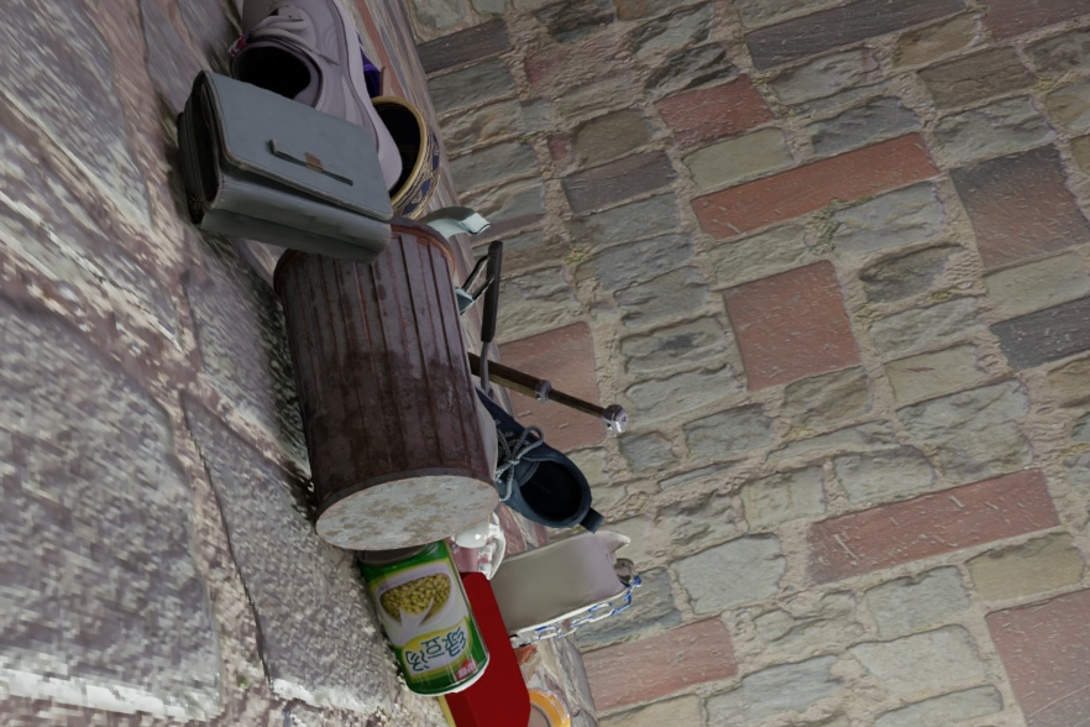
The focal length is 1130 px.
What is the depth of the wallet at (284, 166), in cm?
70.5
